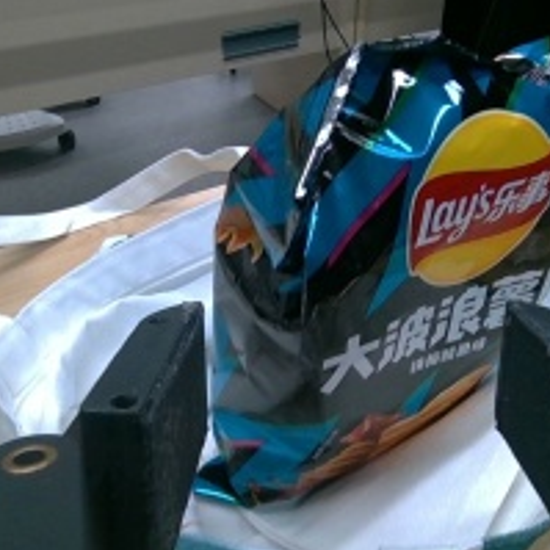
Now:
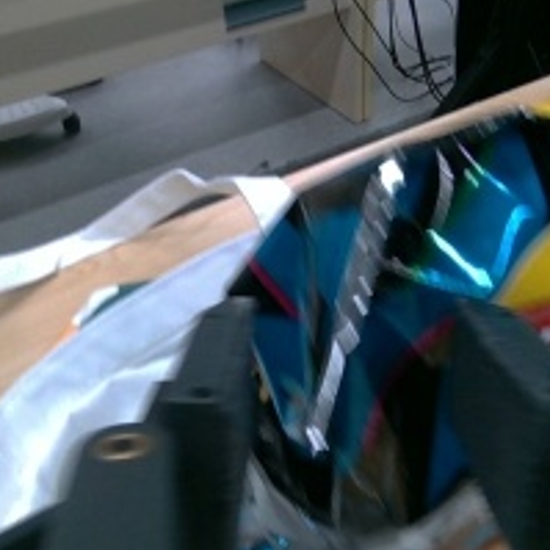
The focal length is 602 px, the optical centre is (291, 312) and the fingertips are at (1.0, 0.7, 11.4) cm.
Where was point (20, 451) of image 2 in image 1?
[45, 344]
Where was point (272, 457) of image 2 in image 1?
[257, 293]
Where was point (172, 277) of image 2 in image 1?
[176, 221]
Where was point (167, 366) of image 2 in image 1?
[166, 297]
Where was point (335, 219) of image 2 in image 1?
[315, 90]
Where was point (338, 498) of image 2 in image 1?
[305, 306]
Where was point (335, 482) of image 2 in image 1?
[303, 290]
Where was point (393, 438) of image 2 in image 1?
[349, 264]
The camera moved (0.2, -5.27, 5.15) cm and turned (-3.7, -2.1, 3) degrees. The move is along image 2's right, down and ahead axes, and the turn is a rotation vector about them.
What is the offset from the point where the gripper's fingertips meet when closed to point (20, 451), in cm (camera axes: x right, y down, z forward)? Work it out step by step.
In image 1: (45, 344)
Lens distortion: small
With the camera's turn undone = (45, 344) rotated by (3.7, 2.1, -3) degrees = (72, 317)
Parallax in y = 317 - 451 = -134 px
Pixels from centre = 317 - 312 = 5 px
Depth = (focal length * move down - pixels from centre * move ahead) / parallax = (602 * (-5.27) - 5 * 5.15) / (-134) = (-3172.54 - 25.75) / (-134) = -3198.29 / (-134) = 23.9 cm
Right of the camera = (x - centre x) * depth / focal length = (20 - 291) * 23.9 / 602 = -10.8 cm
Down from the camera = (y - centre y) * depth / focal length = (451 - 312) * 23.9 / 602 = 5.5 cm
Offset = (right, down, depth) - fingertips = (-10.8, 5.5, 23.9) - (1.0, 0.7, 11.4) = (-11.8, 4.8, 12.5) cm
If I closed now, would that point be between the fingertips? no
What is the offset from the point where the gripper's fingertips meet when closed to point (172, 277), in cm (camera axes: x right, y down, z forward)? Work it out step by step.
In image 1: (176, 221)
Lens distortion: small
With the camera's turn undone = (176, 221) rotated by (3.7, 2.1, -3) degrees = (192, 187)
Parallax in y = 187 - 277 = -90 px
Pixels from centre = 187 - 312 = -125 px
Depth = (focal length * move down - pixels from centre * move ahead) / parallax = (602 * (-5.27) - (-125) * 5.15) / (-90) = (-3172.54 - (-643.75)) / (-90) = -2528.79 / (-90) = 28.1 cm
Right of the camera = (x - centre x) * depth / focal length = (172 - 291) * 28.1 / 602 = -5.6 cm
Down from the camera = (y - centre y) * depth / focal length = (277 - 312) * 28.1 / 602 = -1.6 cm
Offset = (right, down, depth) - fingertips = (-5.6, -1.6, 28.1) - (1.0, 0.7, 11.4) = (-6.6, -2.3, 16.7) cm
If I closed now, would that point be between the fingertips? no
